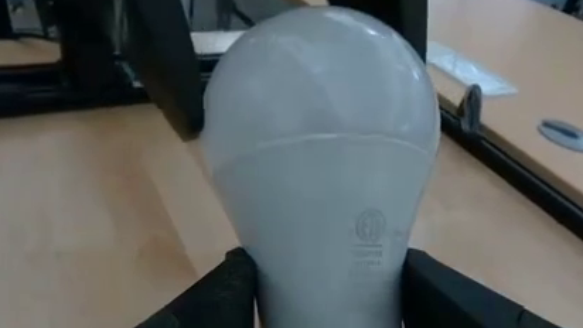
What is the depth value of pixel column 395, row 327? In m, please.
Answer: About 0.096 meters
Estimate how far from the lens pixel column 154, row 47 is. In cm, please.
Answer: About 10.7 centimeters
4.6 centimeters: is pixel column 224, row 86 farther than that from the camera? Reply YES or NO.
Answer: YES
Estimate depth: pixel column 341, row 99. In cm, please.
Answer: About 9.3 centimeters
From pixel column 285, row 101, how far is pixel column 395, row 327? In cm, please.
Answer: About 5.2 centimeters
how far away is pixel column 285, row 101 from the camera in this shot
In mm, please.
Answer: About 94 millimeters
